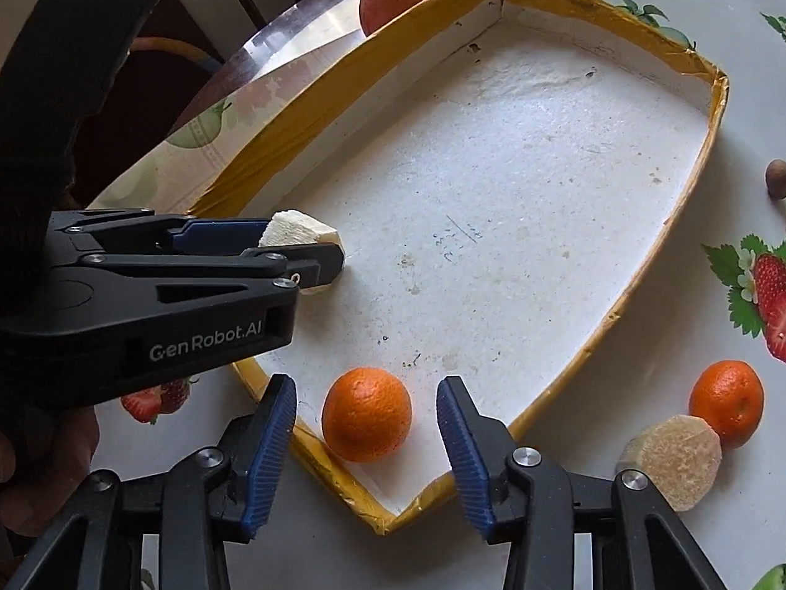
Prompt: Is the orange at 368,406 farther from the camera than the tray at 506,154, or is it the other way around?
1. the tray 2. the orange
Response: 1

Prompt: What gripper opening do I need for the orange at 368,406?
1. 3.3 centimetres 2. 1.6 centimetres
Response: 1

